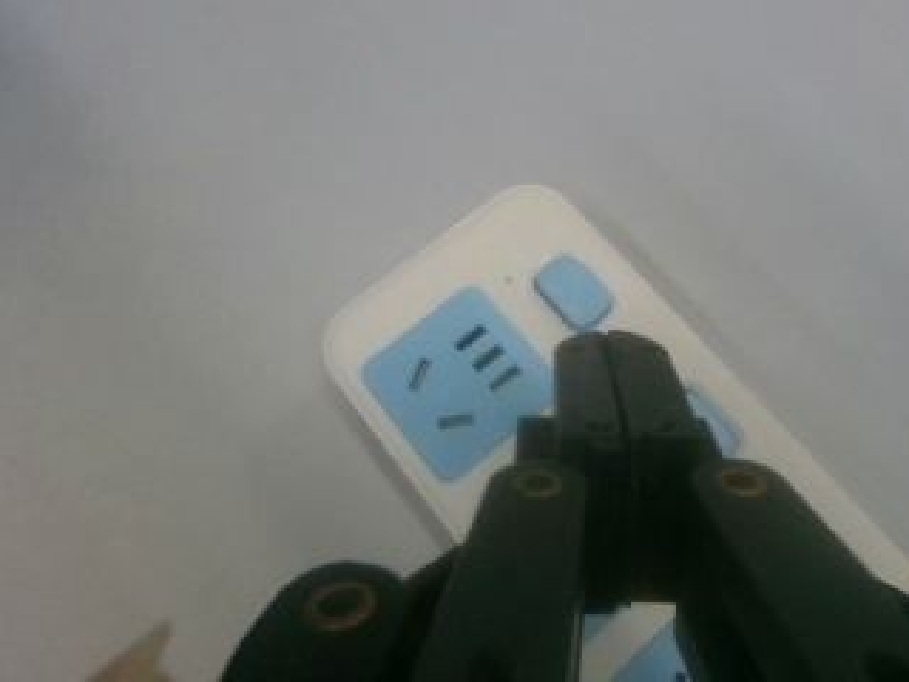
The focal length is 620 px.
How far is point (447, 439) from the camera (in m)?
0.135
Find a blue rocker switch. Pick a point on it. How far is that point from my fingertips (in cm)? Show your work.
Where the fingertips would meet: pixel (598, 388), depth ≈ 11.2 cm
Blue rocker switch: pixel (575, 294), depth ≈ 14.4 cm
Forward = object depth − fingertip depth = 14.4 − 11.2 = 3.2 cm
Right of the fingertips ≈ -0.3 cm
Down from the fingertips ≈ -2.0 cm
Distance = √(forward² + right² + down²) = √(3.2² + (-0.3)² + (-2.0)²) = 3.8 cm
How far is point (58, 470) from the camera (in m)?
0.159
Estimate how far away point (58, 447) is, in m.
0.161
